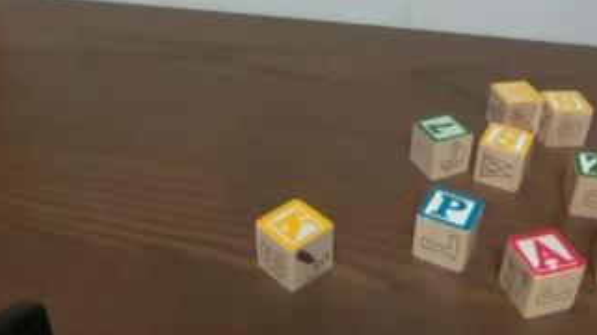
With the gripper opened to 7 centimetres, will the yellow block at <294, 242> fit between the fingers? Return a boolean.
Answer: True
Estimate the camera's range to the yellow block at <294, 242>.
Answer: 30.3 centimetres
